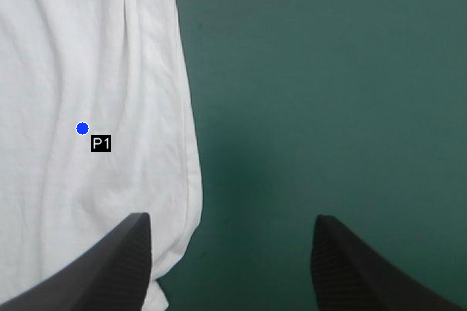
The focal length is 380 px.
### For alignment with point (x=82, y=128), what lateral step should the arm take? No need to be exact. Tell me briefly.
To be in line with point (x=82, y=128), the fingertips should slide 107 millimetres left.

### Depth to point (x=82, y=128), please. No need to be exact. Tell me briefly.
Point (x=82, y=128) appears at a camera distance of 278 millimetres.

